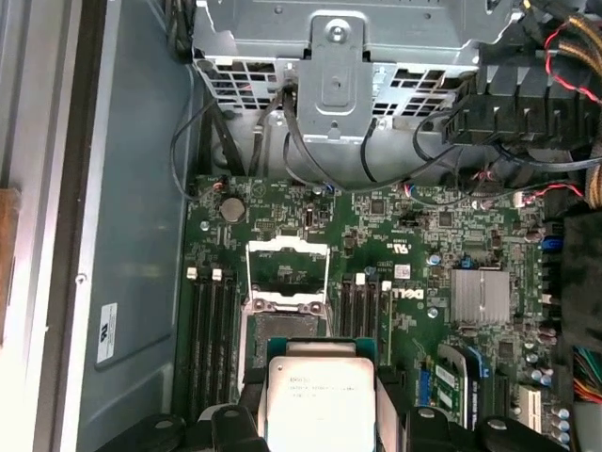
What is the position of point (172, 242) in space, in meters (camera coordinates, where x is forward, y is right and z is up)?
(0.298, -0.101, -0.010)

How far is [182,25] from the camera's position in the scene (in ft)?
0.811

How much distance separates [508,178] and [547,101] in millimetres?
82

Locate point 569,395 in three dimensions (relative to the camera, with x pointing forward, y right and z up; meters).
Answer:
(0.288, 0.211, -0.129)

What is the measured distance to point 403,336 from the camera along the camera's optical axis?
30.9 cm

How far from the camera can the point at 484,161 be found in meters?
0.324

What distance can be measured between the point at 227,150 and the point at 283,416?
0.245m

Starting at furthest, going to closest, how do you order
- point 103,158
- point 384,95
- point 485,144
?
point 384,95 → point 485,144 → point 103,158

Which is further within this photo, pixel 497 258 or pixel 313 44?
pixel 497 258

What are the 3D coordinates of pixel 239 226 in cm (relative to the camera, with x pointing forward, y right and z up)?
(32.0, -5.1, 0.3)

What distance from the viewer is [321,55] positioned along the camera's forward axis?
24.6 centimetres

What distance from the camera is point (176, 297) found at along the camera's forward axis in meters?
0.307

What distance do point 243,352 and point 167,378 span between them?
64 millimetres

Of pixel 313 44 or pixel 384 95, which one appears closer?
pixel 313 44

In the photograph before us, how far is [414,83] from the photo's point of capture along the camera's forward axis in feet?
0.896

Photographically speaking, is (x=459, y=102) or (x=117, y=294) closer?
(x=117, y=294)

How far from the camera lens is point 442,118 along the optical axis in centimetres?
33.7

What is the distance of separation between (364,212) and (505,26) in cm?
16.4

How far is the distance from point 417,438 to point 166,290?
0.235 m

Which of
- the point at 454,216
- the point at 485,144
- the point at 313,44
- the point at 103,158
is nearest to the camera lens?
the point at 103,158

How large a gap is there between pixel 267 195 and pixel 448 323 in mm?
186

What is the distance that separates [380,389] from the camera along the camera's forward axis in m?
0.140

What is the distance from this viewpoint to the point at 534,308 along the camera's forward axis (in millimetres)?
309
